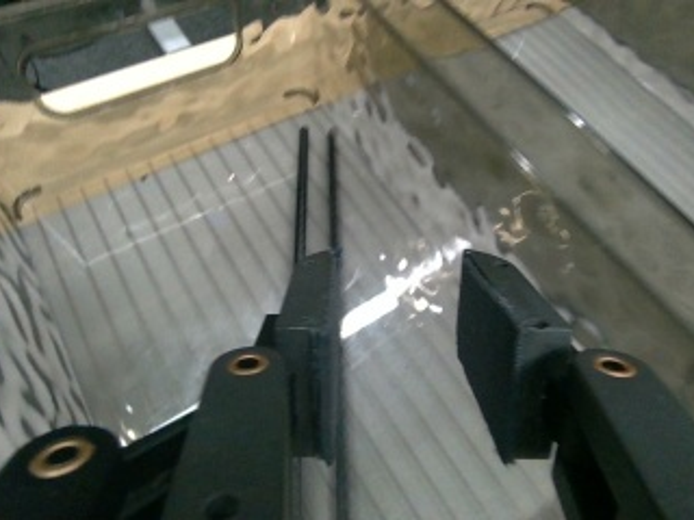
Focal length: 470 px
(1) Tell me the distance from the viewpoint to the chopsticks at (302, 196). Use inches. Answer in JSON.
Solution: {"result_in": 8.6}
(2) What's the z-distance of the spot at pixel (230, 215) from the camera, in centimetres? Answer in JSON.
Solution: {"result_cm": 21.1}
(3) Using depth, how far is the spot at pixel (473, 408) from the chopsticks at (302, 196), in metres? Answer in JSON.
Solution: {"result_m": 0.117}
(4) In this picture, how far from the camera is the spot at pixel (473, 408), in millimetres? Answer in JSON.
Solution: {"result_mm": 178}
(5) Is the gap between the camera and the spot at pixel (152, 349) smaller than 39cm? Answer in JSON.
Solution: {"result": true}
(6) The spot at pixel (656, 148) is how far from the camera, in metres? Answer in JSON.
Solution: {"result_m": 0.249}
